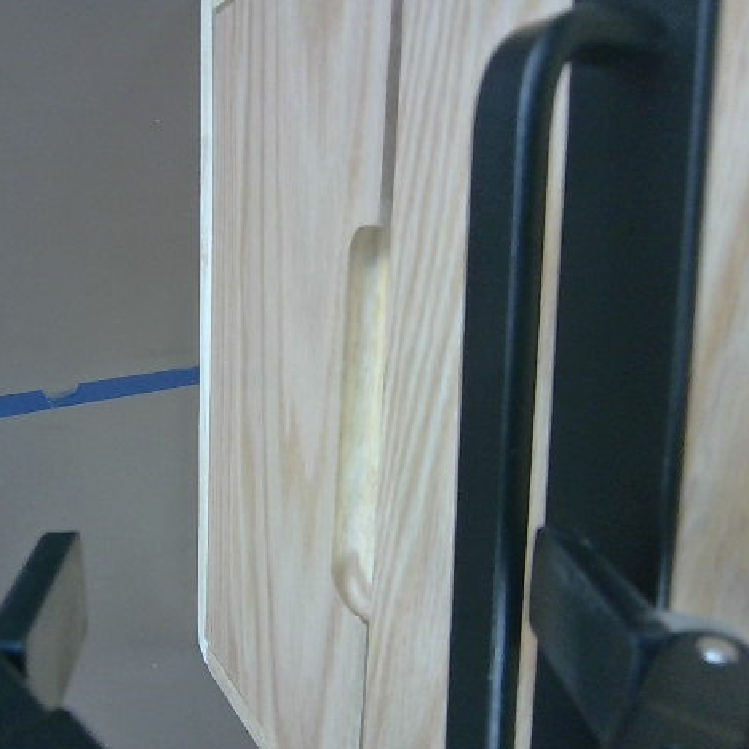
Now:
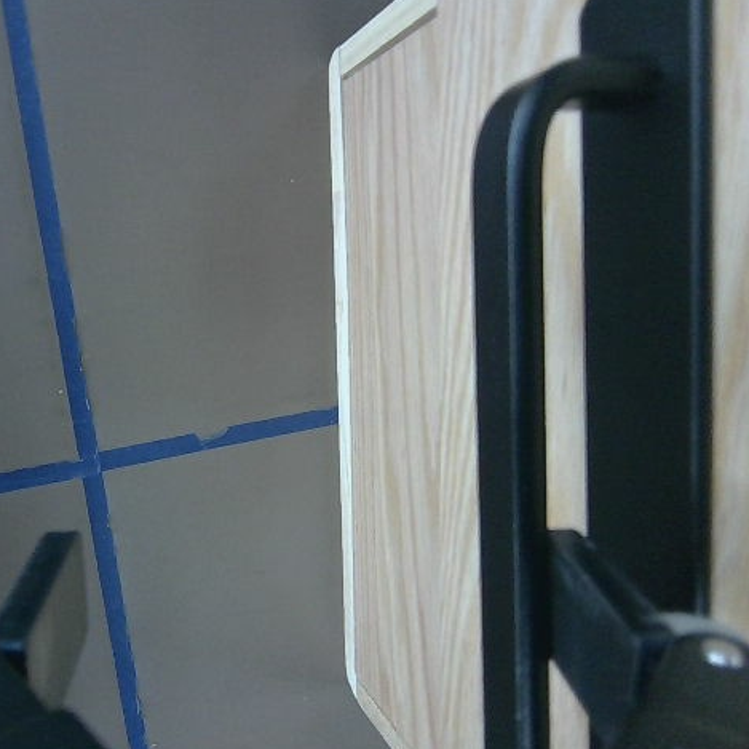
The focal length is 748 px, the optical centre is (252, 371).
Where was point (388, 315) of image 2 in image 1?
[250, 271]
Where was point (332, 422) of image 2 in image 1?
[192, 382]
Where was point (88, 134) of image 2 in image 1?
out of view
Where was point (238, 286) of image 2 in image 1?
[94, 232]
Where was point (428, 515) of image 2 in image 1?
[281, 481]
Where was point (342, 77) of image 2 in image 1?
[214, 10]
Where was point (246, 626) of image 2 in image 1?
[94, 594]
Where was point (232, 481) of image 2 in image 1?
[82, 442]
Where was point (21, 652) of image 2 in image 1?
on the gripper
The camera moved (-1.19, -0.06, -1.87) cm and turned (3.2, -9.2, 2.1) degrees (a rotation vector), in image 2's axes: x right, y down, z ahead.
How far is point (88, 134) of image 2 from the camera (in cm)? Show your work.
Same point in image 1: out of view, so can't triangulate
Depth: about 34.4 cm
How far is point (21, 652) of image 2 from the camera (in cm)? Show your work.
Same point in image 1: it moves with the camera, so can't triangulate
Depth: about 10.8 cm
